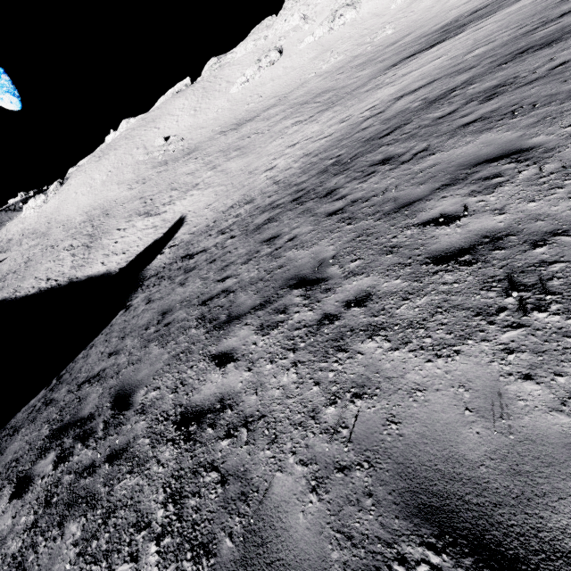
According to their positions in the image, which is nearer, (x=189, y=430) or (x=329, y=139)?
(x=189, y=430)

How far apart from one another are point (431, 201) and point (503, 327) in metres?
3.22

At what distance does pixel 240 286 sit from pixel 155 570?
527cm

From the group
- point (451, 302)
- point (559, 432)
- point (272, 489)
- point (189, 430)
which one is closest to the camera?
point (559, 432)

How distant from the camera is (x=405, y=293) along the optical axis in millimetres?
3627

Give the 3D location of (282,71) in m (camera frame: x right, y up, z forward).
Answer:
(-0.59, 40.65, 54.31)

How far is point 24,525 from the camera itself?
12.9 ft

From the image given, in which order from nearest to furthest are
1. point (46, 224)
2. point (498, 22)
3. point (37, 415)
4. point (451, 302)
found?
point (451, 302) < point (37, 415) < point (498, 22) < point (46, 224)

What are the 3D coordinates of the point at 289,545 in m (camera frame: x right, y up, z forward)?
(0.03, -1.94, 2.13)

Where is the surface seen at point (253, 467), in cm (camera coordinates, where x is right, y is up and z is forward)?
(-31, -180, 283)

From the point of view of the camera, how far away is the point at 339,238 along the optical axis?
597cm

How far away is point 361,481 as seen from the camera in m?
2.23

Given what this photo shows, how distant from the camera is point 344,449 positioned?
2.43 m

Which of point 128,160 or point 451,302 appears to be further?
point 128,160

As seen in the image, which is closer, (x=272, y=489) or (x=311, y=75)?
(x=272, y=489)

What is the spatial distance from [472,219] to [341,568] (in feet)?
14.3

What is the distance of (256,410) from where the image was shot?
3.41 m

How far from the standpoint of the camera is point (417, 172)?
21.8ft

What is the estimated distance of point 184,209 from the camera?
3139 centimetres

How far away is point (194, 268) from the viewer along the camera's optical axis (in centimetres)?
1267

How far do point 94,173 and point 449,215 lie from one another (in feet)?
255

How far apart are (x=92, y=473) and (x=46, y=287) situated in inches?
1430

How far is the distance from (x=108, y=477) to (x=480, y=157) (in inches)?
320
